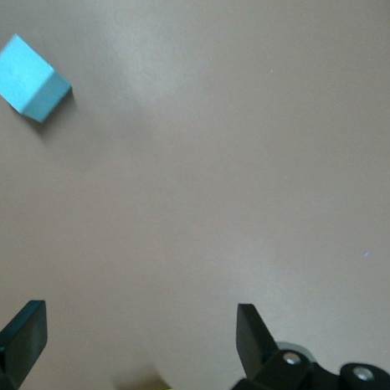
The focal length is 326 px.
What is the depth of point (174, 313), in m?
0.42
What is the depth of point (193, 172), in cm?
41.1
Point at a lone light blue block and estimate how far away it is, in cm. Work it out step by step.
Pixel: (24, 80)
Edge pixels: (7, 101), (45, 60)
Size in pixels = sqrt((45 - 7)^2 + (101 - 60)^2) = 56 px
True size ≈ 6.1 cm
Depth = focal length * true size / size in pixels = 326 * 6.1 / 56 = 35.5 cm
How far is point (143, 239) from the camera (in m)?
0.42
